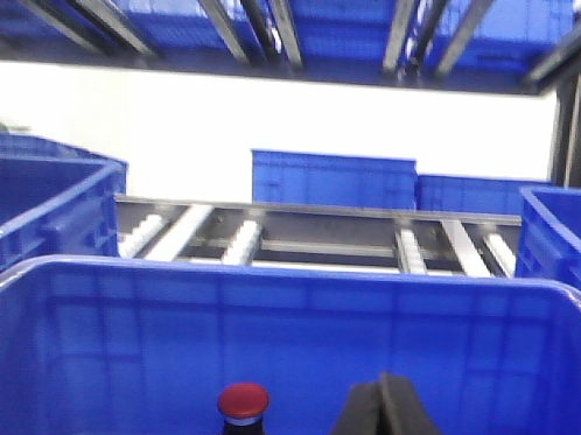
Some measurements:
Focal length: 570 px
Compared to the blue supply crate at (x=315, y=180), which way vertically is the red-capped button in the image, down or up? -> Down
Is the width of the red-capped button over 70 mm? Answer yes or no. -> No
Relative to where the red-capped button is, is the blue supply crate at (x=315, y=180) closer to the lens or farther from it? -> Farther
